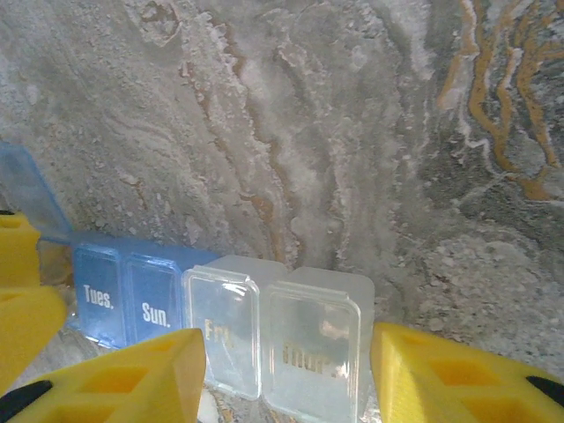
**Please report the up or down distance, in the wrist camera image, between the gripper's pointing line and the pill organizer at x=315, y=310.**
up 1 centimetre

